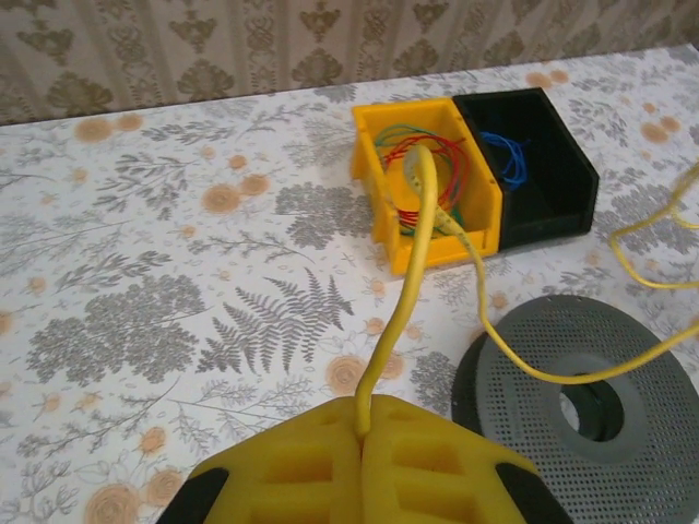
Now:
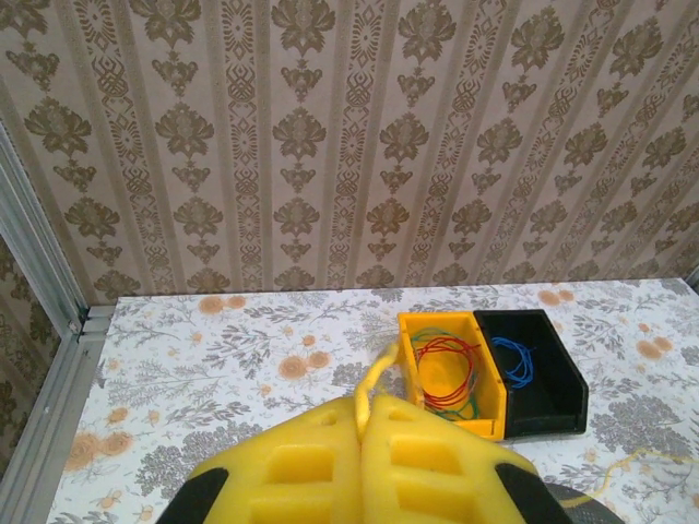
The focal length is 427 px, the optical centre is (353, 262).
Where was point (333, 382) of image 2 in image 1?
[277, 211]
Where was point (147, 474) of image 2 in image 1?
[43, 356]
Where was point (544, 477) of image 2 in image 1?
[542, 290]
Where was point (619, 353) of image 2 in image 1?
[622, 139]
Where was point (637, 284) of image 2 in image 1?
[641, 56]
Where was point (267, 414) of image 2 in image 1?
[194, 261]
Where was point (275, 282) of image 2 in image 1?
[179, 88]
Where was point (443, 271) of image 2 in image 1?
[407, 53]
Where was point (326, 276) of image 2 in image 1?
[248, 73]
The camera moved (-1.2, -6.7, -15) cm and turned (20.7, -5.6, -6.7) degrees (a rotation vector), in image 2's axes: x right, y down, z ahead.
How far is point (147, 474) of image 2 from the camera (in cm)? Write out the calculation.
Match in image 1: (43, 356)
Lens distortion: small
With the camera's turn undone = (43, 356) rotated by (-20.7, 5.6, 6.7) degrees = (47, 486)
Parallax in x = 47 - 147 = -100 px
Pixels from centre = 47 - 353 = -306 px
Depth = (focal length * move right - pixels from centre * move ahead) / parallax = (427 * (-1.2) - (-306) * (-15)) / (-100) = (-512.4 - 4590) / (-100) = -5102.4 / (-100) = 51.0 cm
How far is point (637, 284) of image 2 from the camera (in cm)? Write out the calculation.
Match in image 1: (641, 56)
Lens distortion: small
With the camera's turn undone = (641, 56) rotated by (-20.7, 5.6, 6.7) degrees = (690, 251)
Parallax in x = 690 - 637 = 53 px
Pixels from centre = 690 - 353 = 337 px
Depth = (focal length * move right - pixels from centre * move ahead) / parallax = (427 * (-1.2) - 337 * (-15)) / 53 = (-512.4 - (-5055)) / 53 = 4542.6 / 53 = 85.7 cm
